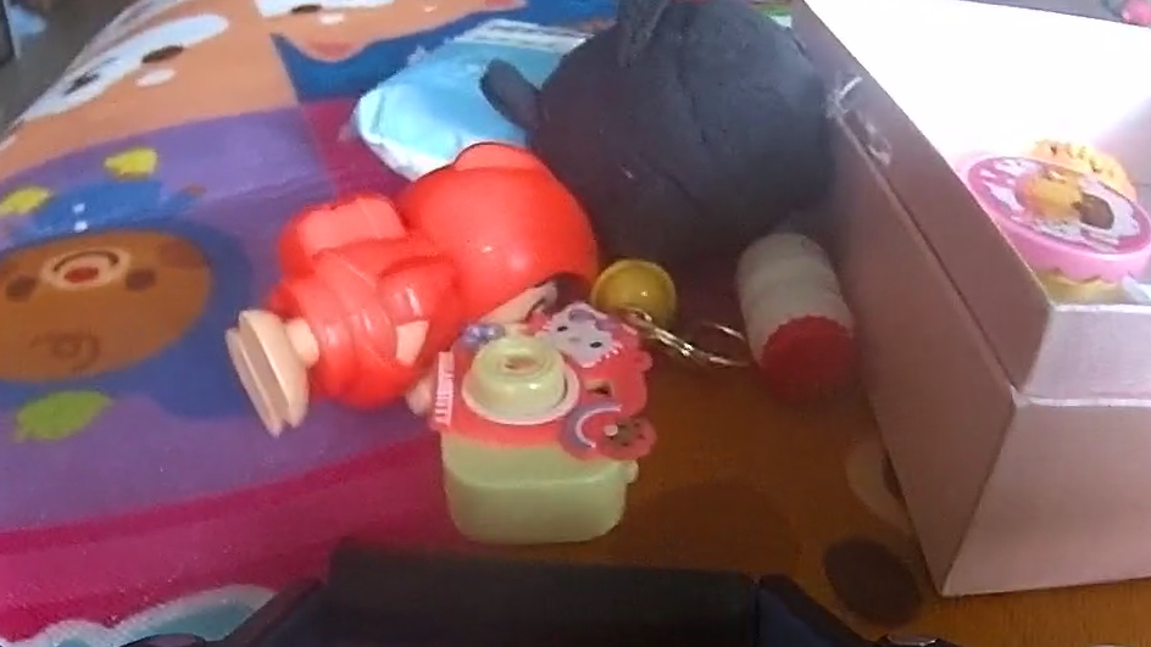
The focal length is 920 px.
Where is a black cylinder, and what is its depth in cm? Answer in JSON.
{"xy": [541, 604], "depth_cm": 14.7}
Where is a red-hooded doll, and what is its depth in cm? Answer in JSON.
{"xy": [410, 300], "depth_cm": 19.0}
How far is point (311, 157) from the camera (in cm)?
31.4
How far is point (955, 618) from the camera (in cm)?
16.1
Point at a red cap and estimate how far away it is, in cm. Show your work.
Pixel: (806, 361)
Edges: (766, 379), (851, 336)
Size in the image = √((851 − 766)² + (379 − 336)²) = 95 px
True size ≈ 2.2 cm
Depth = focal length × true size / size in the image = 920 × 2.2 / 95 = 21.3 cm
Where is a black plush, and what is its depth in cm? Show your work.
Pixel: (678, 141)
Edges: (614, 21), (753, 243)
Size in the image = √((753 − 614)² + (243 − 21)²) = 262 px
True size ≈ 6.7 cm
Depth = focal length × true size / size in the image = 920 × 6.7 / 262 = 23.5 cm
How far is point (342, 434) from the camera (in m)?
0.209
